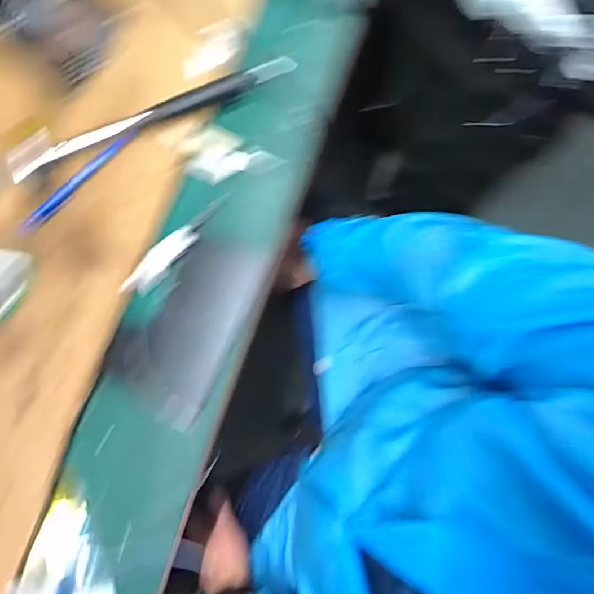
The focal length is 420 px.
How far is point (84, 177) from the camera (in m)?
0.45
